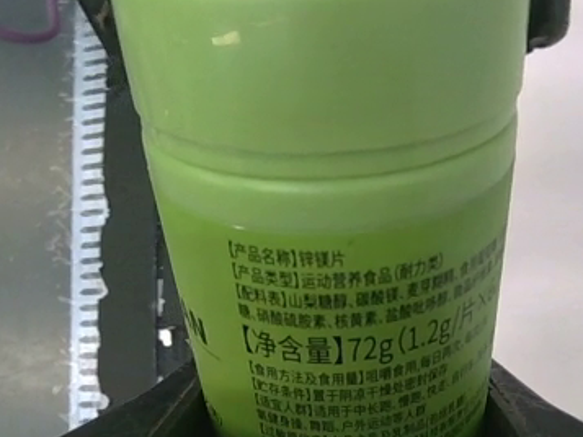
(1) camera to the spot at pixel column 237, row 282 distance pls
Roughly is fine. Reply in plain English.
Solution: Somewhere near 0.08 meters.
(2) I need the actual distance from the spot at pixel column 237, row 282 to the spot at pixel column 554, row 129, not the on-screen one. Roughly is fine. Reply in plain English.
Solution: Looks like 0.33 meters.
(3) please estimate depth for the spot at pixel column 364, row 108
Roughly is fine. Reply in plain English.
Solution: 0.06 meters from the camera.
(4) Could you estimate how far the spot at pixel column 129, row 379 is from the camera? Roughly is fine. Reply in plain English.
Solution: Approximately 0.43 meters.
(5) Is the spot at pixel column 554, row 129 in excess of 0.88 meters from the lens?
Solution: No.
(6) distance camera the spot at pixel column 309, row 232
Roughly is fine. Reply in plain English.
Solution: 0.07 meters or so.
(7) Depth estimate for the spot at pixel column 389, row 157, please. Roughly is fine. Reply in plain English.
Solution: It's 0.07 meters away.
